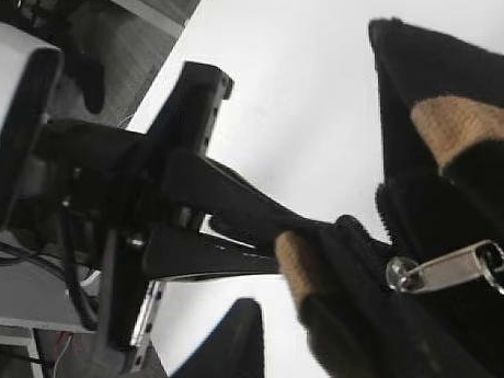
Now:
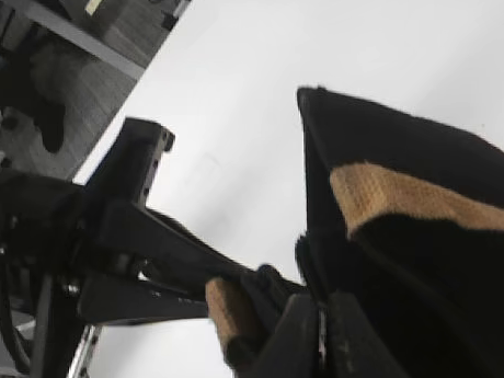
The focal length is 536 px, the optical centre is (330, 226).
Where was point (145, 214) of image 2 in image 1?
[207, 164]
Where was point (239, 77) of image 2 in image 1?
[285, 25]
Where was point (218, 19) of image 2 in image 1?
out of view
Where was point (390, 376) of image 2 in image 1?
on the gripper
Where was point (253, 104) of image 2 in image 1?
[301, 53]
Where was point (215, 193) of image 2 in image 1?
[264, 147]
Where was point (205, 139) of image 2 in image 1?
[252, 92]
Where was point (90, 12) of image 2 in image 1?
out of view
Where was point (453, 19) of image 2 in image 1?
out of view
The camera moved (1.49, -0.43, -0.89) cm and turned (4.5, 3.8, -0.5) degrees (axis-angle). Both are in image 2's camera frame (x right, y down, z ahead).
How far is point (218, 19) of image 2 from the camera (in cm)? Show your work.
Match in image 1: out of view, so can't triangulate
Estimated depth: about 60.6 cm
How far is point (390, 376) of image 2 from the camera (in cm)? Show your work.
Match in image 1: it moves with the camera, so can't triangulate
Estimated depth: about 8.5 cm
